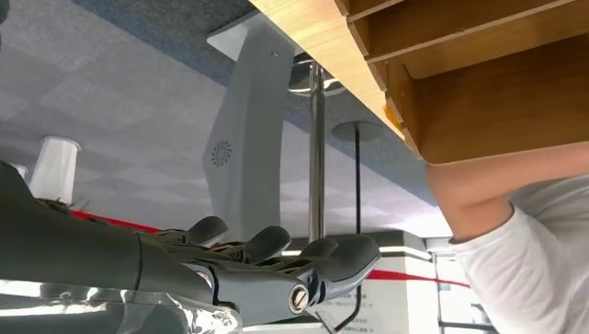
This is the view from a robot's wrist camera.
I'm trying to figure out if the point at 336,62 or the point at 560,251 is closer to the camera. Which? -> point at 336,62
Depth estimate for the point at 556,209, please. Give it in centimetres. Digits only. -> 78.3
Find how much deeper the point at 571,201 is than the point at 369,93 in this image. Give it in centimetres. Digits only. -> 29.8
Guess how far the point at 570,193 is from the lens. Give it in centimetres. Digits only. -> 77.7
